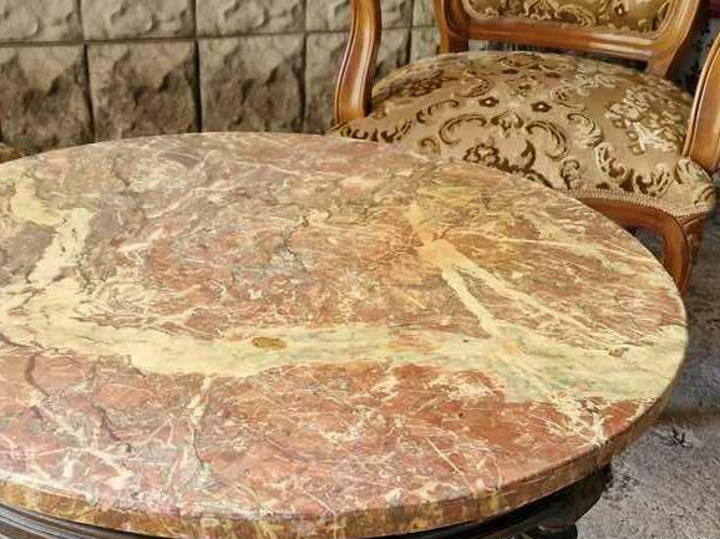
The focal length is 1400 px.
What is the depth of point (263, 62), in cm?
286.8
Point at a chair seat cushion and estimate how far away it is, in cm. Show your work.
Position in the image: (548, 125)
Edge pixels: (375, 89), (710, 176)
Size in pixels = √((710 − 375)² + (176 − 89)²) = 346 px
Real size ≈ 51.0 cm
Depth = focal length × real size ÷ size in pixels = 1400 × 51.0 ÷ 346 = 206.4 cm
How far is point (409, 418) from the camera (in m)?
1.176
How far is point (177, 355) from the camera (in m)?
1.264
